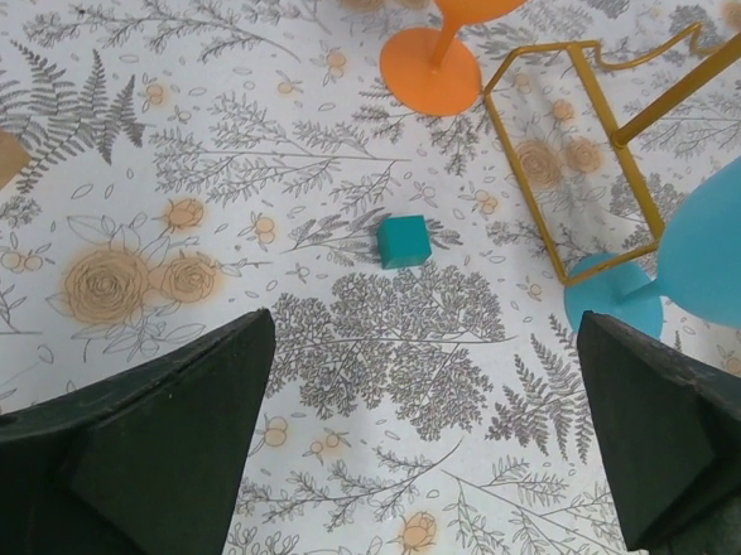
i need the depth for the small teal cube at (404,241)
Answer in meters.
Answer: 0.317 meters
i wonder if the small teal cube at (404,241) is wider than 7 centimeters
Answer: no
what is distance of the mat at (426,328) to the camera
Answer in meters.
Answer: 0.329 meters
